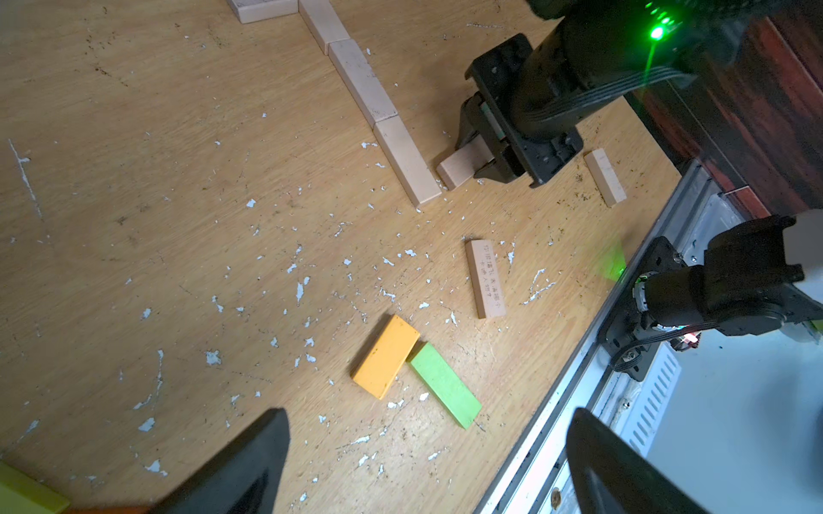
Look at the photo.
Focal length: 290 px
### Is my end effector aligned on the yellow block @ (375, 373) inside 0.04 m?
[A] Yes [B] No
[B]

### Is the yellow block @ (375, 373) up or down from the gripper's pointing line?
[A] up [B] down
[B]

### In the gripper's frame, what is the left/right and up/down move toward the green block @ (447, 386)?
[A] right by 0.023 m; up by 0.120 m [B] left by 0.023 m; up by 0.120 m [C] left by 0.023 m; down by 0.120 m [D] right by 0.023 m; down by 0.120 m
[D]

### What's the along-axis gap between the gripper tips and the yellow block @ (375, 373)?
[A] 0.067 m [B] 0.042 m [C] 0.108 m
[C]

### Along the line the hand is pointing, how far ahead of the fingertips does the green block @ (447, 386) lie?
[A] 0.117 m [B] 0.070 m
[A]

